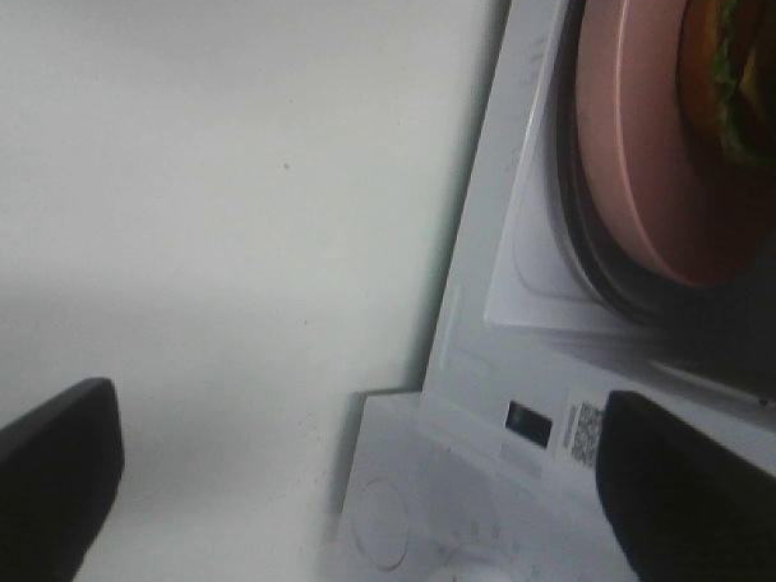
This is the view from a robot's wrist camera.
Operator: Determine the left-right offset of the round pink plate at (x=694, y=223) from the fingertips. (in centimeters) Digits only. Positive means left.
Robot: -17.1
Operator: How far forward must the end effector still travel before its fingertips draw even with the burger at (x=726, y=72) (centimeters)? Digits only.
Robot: 20.5
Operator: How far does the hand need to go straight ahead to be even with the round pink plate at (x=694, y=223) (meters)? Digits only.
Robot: 0.210
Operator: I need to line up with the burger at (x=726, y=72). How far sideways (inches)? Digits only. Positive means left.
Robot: -6.7
